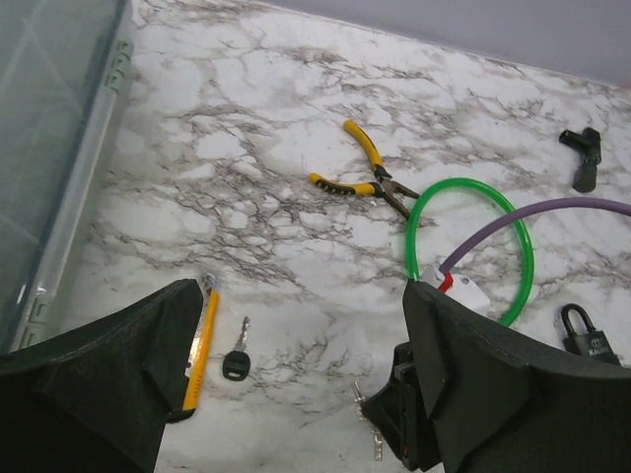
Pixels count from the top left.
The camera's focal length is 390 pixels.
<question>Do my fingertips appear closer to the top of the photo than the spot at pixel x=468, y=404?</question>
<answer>Yes.</answer>
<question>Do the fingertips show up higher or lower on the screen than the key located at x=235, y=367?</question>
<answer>The fingertips are higher in the photo.</answer>
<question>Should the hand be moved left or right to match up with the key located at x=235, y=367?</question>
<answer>With the gripper as reference, the key located at x=235, y=367 sits to the left.</answer>
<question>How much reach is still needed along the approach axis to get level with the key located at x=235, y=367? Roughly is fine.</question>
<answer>The forward offset of the key located at x=235, y=367 from the gripper's fingertips along the gripper's pointing direction is 7 centimetres.</answer>
